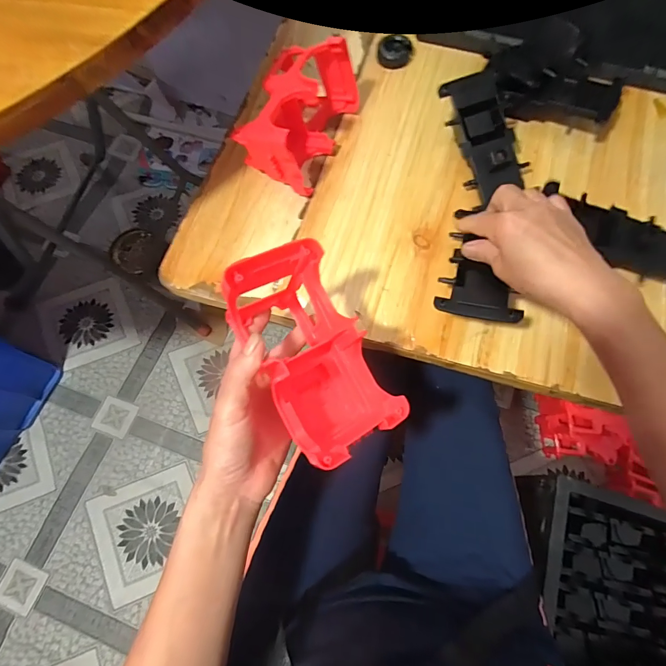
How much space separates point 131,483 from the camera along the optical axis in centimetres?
85.5

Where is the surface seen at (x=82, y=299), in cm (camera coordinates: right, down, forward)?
(-67.2, -9.0, 102.8)

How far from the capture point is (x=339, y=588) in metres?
0.370

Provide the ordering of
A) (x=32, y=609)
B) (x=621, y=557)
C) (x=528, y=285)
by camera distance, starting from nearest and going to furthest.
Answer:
1. (x=528, y=285)
2. (x=621, y=557)
3. (x=32, y=609)

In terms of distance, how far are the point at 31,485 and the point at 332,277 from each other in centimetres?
89.2

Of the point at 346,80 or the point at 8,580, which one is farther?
the point at 8,580

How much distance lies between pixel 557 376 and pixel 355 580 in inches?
11.03

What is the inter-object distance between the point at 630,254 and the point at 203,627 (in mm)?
470

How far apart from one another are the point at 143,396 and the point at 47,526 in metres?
0.319

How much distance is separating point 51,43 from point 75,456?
862 mm

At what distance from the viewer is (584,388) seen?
13.83 inches

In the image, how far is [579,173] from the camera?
17.01 inches

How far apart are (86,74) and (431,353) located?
1.164ft

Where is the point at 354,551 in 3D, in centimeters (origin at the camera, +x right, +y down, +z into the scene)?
(2.2, 22.8, 40.0)

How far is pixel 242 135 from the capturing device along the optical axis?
412mm

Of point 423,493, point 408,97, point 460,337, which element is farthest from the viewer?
point 408,97

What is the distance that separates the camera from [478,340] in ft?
1.226

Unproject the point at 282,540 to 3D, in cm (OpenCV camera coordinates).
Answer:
(-5.2, 21.5, 39.8)

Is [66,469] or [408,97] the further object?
[66,469]

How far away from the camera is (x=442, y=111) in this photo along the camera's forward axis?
1.534 feet

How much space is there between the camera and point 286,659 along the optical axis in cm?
29.8

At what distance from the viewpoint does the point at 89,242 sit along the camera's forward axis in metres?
1.134

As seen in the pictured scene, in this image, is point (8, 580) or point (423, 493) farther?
point (8, 580)
